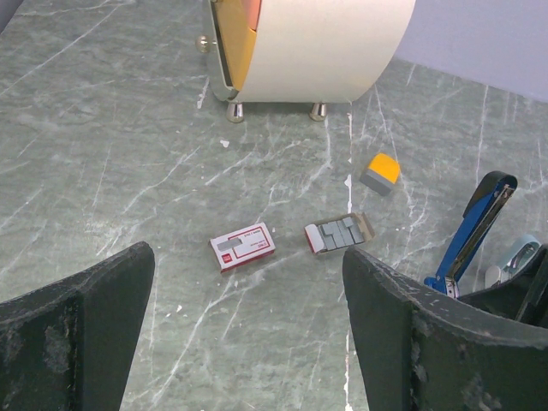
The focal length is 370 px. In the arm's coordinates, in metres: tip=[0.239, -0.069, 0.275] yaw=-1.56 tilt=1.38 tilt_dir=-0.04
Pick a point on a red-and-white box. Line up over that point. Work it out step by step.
Red-and-white box: at (243, 246)
Spot straight below the gripper: (192, 342)
Gap right in the image ~ 0.047 m
Gap up in the image ~ 0.104 m
Image right, in the arm's axes = (cos(yaw), sin(yaw)) = (cos(-1.56), sin(-1.56)) = (0.011, -1.000)
Image up, in the arm's axes = (-sin(yaw), cos(yaw)) = (1.000, 0.011)
Move = gap right * image right + gap up * image up = 0.047 * (0.011, -1.000) + 0.104 * (1.000, 0.011) = (0.105, -0.046) m
Goal = tip + move = (0.239, -0.069) + (0.105, -0.046) = (0.344, -0.115) m
Distance to move = sqrt(0.105**2 + (-0.046)**2) = 0.115 m
Lined up already (within 0.02 m)? 0.115 >= 0.02, so no
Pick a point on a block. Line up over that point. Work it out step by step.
Block: at (379, 175)
Spot straight below the gripper: (192, 342)
Gap right in the image ~ 0.230 m
Gap up in the image ~ 0.222 m
Image right, in the arm's axes = (cos(yaw), sin(yaw)) = (cos(-1.56), sin(-1.56)) = (0.011, -1.000)
Image up, in the arm's axes = (-sin(yaw), cos(yaw)) = (1.000, 0.011)
Move = gap right * image right + gap up * image up = 0.230 * (0.011, -1.000) + 0.222 * (1.000, 0.011) = (0.225, -0.228) m
Goal = tip + move = (0.239, -0.069) + (0.225, -0.228) = (0.464, -0.297) m
Distance to move = sqrt(0.225**2 + (-0.228)**2) = 0.320 m
Lined up already (within 0.02 m)? 0.320 >= 0.02, so no
